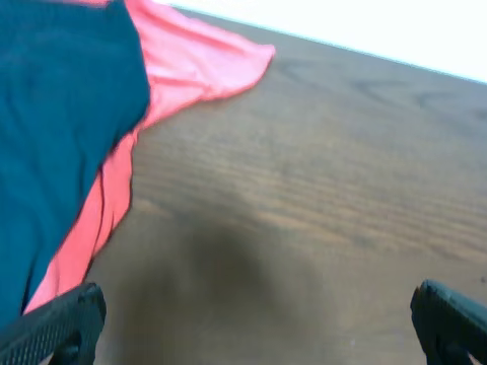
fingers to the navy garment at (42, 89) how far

Roughly 27.0 cm

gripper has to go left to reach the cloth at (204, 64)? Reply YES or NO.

YES

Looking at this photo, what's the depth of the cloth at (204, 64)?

Roughly 38.8 cm

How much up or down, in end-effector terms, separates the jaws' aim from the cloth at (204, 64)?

Up 2.7 cm

